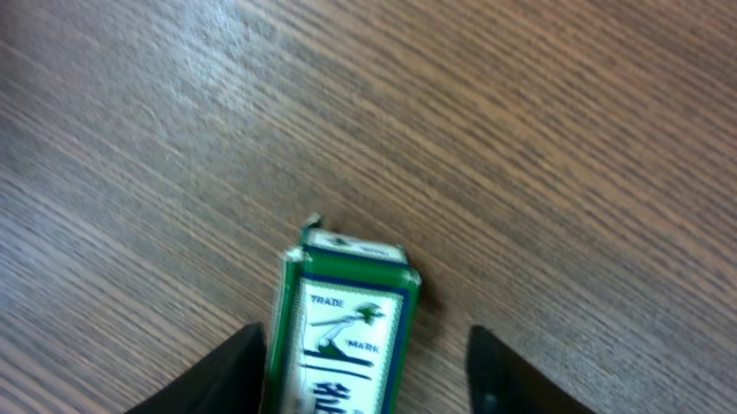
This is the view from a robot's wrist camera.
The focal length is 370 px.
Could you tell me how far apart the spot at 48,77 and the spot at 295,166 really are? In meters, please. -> Best guess: 0.080 m.
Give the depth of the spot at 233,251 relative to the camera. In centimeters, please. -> Looks like 11.1 cm.
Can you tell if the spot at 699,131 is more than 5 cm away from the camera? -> Yes.
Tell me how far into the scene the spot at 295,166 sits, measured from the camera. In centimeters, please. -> It's 10.9 cm away.
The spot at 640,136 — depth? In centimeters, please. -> The spot at 640,136 sits about 10.5 cm away.
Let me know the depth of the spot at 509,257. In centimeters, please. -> Approximately 10.7 cm.
